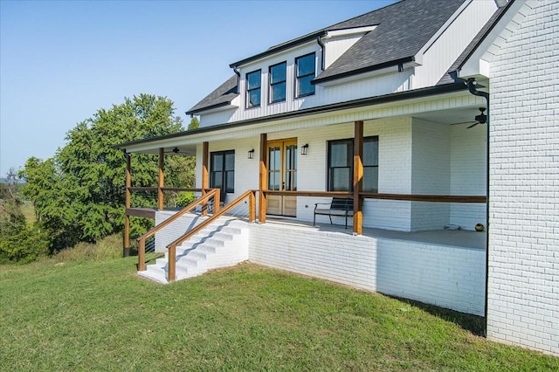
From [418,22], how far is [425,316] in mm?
8757

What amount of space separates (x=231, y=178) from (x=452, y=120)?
26.7 feet

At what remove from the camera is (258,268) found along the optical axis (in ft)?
32.5

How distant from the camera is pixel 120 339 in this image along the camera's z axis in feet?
19.4

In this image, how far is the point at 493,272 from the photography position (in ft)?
17.8

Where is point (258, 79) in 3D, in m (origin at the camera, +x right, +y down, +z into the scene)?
(-0.72, -3.77, 14.39)

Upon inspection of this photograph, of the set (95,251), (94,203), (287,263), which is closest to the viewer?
(287,263)

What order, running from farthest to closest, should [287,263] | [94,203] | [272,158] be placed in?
[94,203], [272,158], [287,263]

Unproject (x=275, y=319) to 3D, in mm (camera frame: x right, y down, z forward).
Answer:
(-61, 2073, 6359)

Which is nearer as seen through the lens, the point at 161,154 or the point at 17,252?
the point at 161,154

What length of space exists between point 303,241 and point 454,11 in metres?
7.26

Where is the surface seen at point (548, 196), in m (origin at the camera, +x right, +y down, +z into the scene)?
(3.27, 0.12, 4.97)

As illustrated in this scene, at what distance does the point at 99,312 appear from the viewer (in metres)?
7.23

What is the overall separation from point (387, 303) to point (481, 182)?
4479mm

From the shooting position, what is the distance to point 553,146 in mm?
4961

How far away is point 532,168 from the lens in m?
5.12

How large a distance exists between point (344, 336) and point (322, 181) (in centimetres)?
635

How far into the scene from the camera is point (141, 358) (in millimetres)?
5219

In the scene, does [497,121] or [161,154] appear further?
[161,154]

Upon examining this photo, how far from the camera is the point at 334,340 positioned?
5.50m

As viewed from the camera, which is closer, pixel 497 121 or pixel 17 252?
pixel 497 121

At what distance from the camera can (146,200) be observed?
24125mm

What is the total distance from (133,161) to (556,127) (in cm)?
2168
